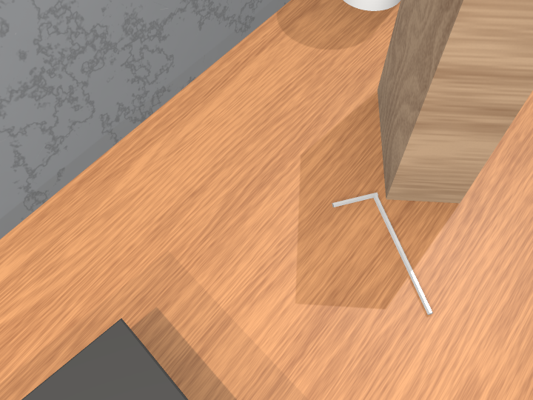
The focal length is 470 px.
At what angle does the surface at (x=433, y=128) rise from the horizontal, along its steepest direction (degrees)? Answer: 90 deg
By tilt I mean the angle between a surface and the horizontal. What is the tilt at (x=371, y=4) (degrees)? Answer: 83 deg
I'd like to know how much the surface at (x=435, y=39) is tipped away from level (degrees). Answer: 90 deg
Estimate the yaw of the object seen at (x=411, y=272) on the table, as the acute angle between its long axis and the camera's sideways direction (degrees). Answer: 75 deg
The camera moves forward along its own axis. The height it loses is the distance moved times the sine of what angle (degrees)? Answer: 58 deg
